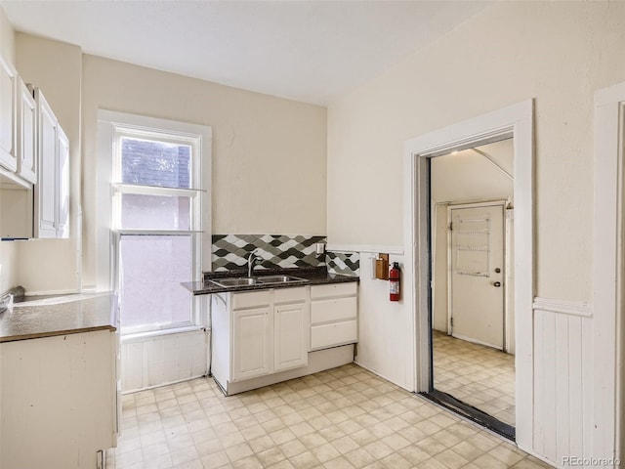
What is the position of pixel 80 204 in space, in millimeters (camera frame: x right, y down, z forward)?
(-1881, -242, 2785)

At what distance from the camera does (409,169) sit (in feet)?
9.51

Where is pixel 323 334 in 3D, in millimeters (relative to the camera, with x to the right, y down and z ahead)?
(108, 959, 3291)

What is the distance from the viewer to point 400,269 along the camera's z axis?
3.00 meters

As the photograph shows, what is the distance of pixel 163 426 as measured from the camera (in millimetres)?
2385

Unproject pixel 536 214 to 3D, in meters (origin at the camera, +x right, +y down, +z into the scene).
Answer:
(1.33, -0.12, 2.04)

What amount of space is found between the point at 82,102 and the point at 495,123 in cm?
317

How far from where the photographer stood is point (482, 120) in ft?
7.62

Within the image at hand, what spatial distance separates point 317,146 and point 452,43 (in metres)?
1.76

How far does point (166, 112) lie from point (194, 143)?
35cm

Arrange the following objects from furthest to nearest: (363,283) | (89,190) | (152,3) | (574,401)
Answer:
(363,283) → (89,190) → (152,3) → (574,401)

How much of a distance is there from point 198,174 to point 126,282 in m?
1.17

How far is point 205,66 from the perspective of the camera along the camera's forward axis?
120 inches

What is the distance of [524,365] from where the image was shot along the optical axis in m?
2.09

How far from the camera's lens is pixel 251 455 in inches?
81.4

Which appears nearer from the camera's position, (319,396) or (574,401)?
(574,401)

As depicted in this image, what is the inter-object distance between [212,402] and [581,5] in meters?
3.52

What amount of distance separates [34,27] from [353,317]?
3.52 m

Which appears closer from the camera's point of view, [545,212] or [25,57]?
[545,212]

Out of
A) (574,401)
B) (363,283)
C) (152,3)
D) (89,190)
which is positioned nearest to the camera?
(574,401)

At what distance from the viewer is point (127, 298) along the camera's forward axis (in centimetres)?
303

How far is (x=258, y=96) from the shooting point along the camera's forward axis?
3.59 metres
